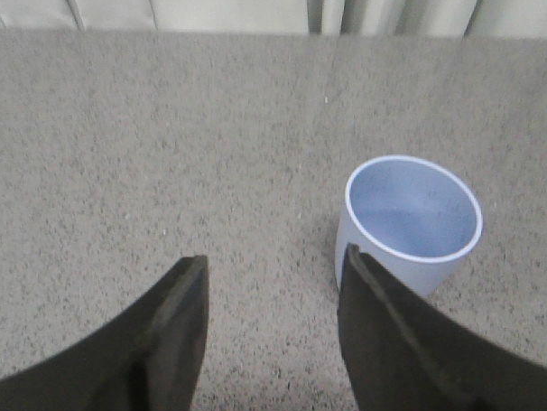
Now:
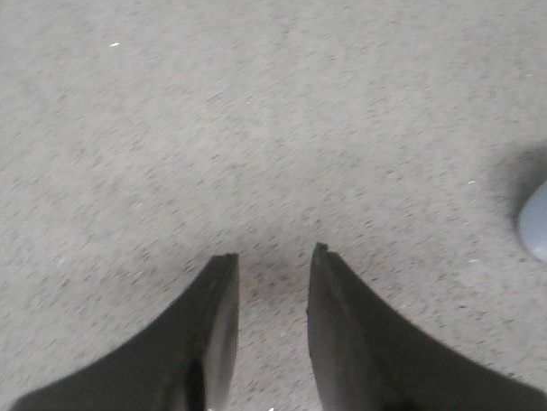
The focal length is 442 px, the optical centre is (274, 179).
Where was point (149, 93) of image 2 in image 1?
[224, 114]
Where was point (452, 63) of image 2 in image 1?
[472, 125]
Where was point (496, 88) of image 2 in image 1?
[510, 145]
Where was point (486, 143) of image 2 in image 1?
[506, 180]
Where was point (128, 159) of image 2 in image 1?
[200, 153]
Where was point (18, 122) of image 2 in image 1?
[115, 119]
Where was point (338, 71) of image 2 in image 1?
[378, 119]
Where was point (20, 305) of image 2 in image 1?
[86, 244]
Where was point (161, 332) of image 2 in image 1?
on the gripper
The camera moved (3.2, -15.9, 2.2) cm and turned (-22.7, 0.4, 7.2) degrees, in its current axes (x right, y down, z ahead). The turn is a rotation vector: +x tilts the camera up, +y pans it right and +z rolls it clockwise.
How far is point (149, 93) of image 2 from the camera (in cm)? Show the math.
Match in image 1: (224, 114)
Lens distortion: small
Corrected for the turn = (224, 114) rotated by (22.7, -0.4, -7.2) degrees = (192, -78)
Shift in y = -78 - 93 = -171 px
Pixels from centre = -78 - 179 = -257 px
Depth = (focal length * move down - pixels from centre * move ahead) / shift = (442 * (-15.9) - (-257) * 2.2) / (-171) = (-7027.8 - (-565.4)) / (-171) = -6462.4 / (-171) = 37.8 cm
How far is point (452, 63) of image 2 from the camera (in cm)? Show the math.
Match in image 1: (472, 125)
Lens distortion: small
Corrected for the turn = (472, 125) rotated by (22.7, -0.4, -7.2) degrees = (477, -102)
Shift in y = -102 - 63 = -165 px
Pixels from centre = -102 - 179 = -281 px
Depth = (focal length * move down - pixels from centre * move ahead) / shift = (442 * (-15.9) - (-281) * 2.2) / (-165) = (-7027.8 - (-618.2)) / (-165) = -6409.6 / (-165) = 38.8 cm
